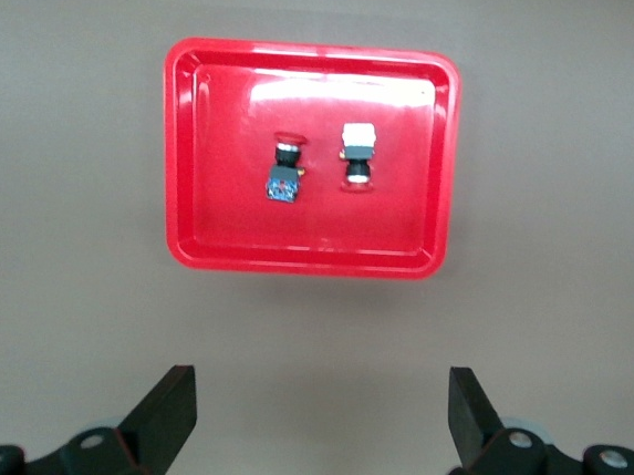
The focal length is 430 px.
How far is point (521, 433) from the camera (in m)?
0.106
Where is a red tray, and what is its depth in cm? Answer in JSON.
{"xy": [235, 93], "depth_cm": 50.3}
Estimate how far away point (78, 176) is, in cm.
51.6
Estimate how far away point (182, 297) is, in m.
0.545
